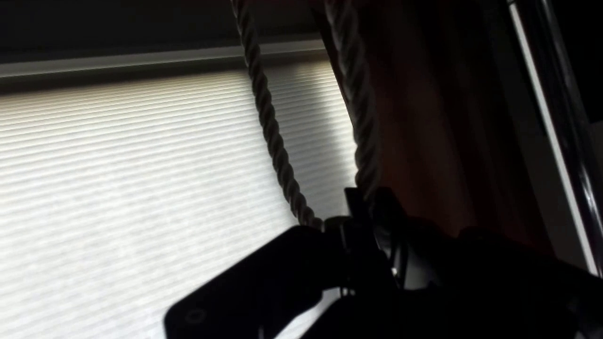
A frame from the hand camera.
Which one is farther, camera-wise: point (342, 174) or point (77, 191)?
Answer: point (342, 174)
Who's closer to the camera, point (95, 165) or point (323, 196)?
Answer: point (95, 165)
Estimate how far from the lens point (478, 89) is. Give it in cm.
Answer: approximately 100.4 centimetres
Give me the depth of point (96, 196). Give it in cm.
Answer: approximately 76.5 centimetres
